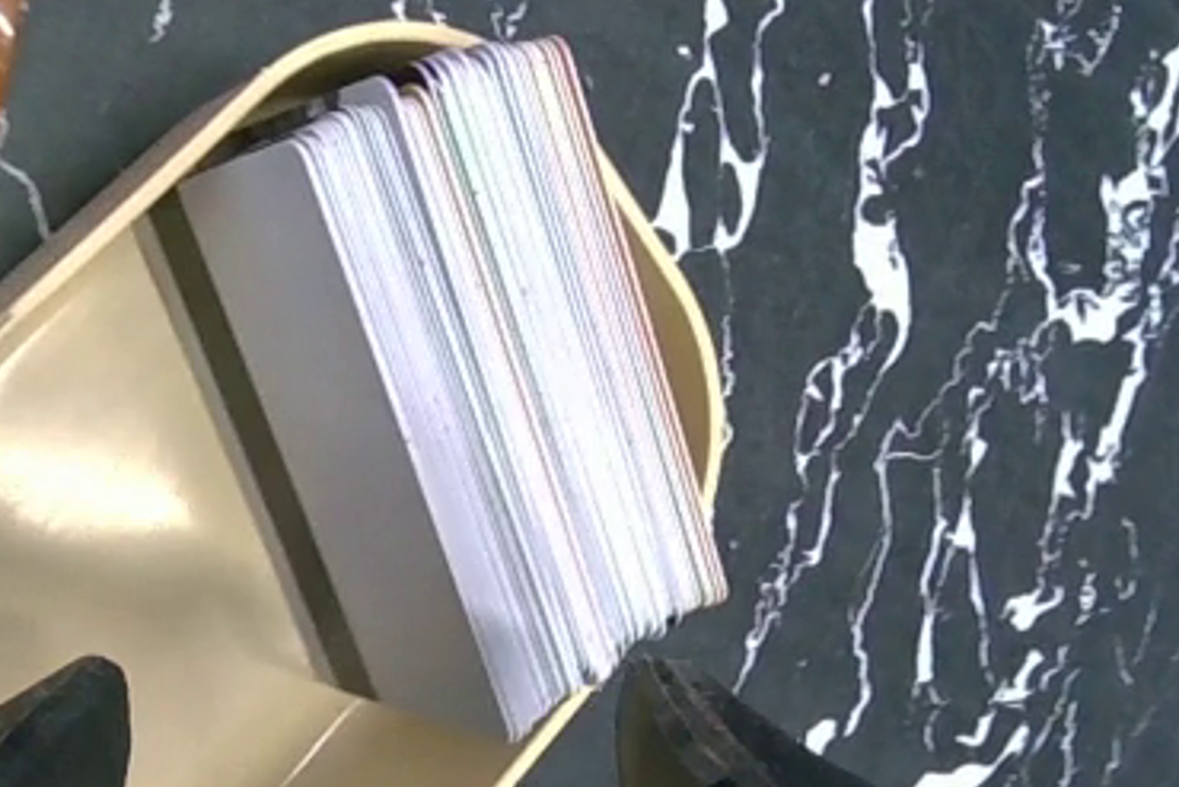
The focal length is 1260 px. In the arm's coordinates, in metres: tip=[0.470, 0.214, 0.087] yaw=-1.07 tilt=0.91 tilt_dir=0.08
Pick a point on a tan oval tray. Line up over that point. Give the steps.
Tan oval tray: pixel (30, 508)
Going straight down, the gripper lands at: (195, 611)
Offset right in the picture ≈ -0.027 m
Offset up in the picture ≈ 0.017 m
Picture right, in the arm's axes = (cos(yaw), sin(yaw)) = (cos(-1.07), sin(-1.07)) = (0.480, -0.877)
Picture up, in the arm's axes = (-sin(yaw), cos(yaw)) = (0.877, 0.480)
Move = offset right * picture right + offset up * picture up = -0.027 * (0.480, -0.877) + 0.017 * (0.877, 0.480) = (0.002, 0.032) m
Goal = tip + move = (0.470, 0.214) + (0.002, 0.032) = (0.472, 0.246) m
Length of the move = sqrt(0.002^2 + 0.032^2) = 0.032 m
Already lined up (within 0.02 m)? 0.032 >= 0.02, so no
